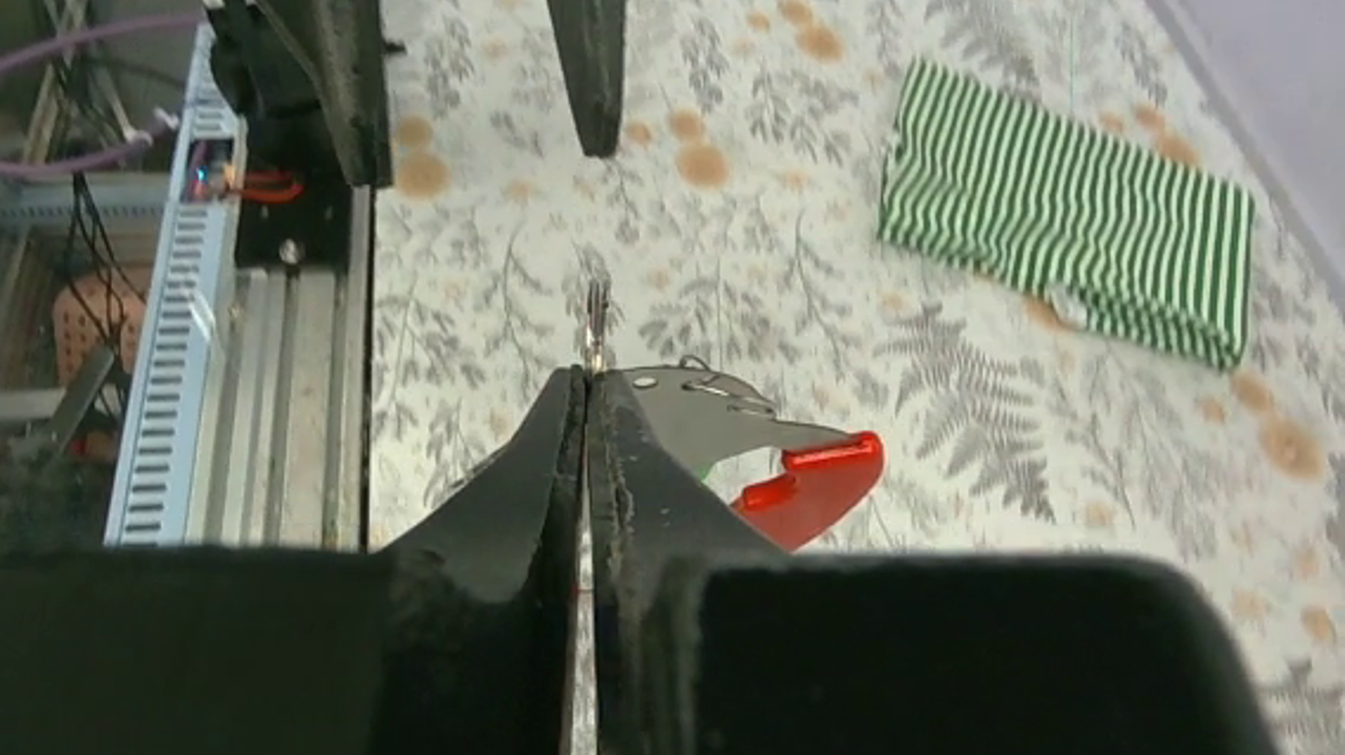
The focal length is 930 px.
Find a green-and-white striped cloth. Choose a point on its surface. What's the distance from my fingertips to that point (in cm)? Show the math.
Where the fingertips would meet: at (591, 387), depth ~ 14.9 cm
Green-and-white striped cloth: at (1000, 188), depth ~ 68.6 cm
Ahead = object depth - fingertip depth = 68.6 - 14.9 = 53.7 cm
Right of the fingertips ~ 30.1 cm
Down from the fingertips ~ -8.0 cm
Straight-line distance = sqrt(ahead**2 + right**2 + down**2) = sqrt(53.7**2 + 30.1**2 + (-8.0)**2) = 62.1 cm
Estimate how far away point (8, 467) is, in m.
0.496
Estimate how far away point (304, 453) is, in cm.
52.1
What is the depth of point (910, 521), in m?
0.543
